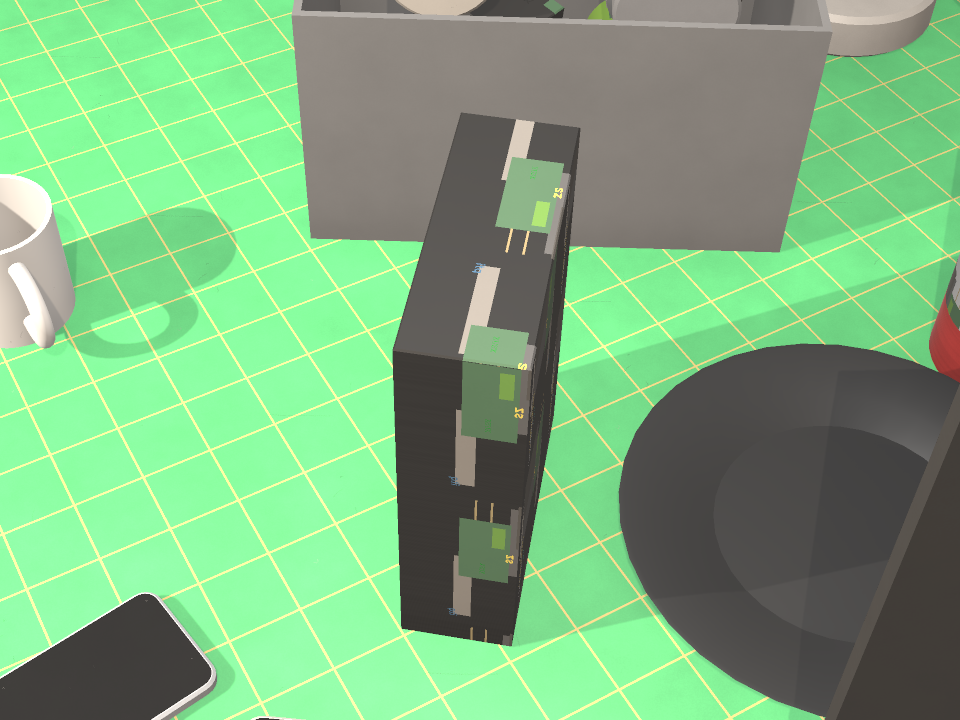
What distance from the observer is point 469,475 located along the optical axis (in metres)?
0.65

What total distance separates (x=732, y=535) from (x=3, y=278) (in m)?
0.43

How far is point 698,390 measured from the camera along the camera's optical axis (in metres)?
0.85

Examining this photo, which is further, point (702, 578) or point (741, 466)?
point (741, 466)

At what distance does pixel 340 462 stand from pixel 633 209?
0.25 metres

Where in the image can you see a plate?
(779, 505)

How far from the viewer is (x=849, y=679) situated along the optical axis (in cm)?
55.2

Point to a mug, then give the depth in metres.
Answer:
(31,267), 0.845 metres

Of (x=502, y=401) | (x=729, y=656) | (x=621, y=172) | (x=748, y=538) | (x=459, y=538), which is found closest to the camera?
(x=502, y=401)

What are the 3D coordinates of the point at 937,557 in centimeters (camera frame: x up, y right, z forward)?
(-6.5, 15.1, 48.9)

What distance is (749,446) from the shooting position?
2.748ft

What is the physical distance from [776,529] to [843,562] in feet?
0.13

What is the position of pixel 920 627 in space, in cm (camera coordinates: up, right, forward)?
(-9.4, 15.5, 52.2)

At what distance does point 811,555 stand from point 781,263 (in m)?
0.23

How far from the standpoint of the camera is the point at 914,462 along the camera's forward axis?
2.732 feet

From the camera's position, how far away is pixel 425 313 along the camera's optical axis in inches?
24.12

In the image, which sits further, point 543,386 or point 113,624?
point 113,624

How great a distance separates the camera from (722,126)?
0.87 metres

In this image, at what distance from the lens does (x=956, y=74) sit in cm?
107.7
